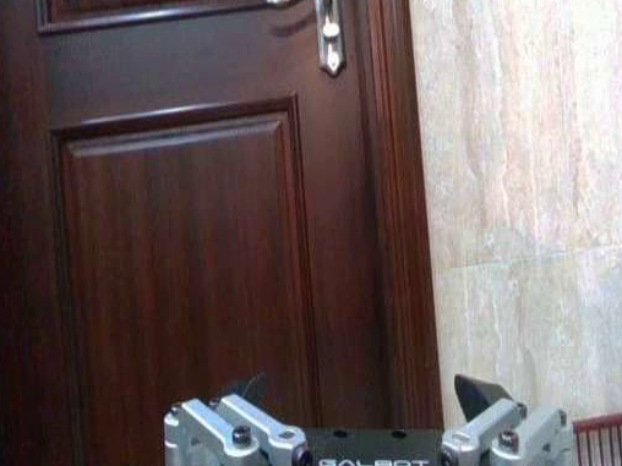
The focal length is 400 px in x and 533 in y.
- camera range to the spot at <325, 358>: 715 mm
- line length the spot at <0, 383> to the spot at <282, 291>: 506 mm
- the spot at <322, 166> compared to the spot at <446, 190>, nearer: The spot at <446, 190>
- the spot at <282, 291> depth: 723 mm
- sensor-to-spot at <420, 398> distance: 590 mm
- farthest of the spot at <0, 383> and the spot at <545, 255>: The spot at <0, 383>
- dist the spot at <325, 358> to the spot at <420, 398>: 189 mm
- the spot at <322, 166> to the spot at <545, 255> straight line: 384 mm
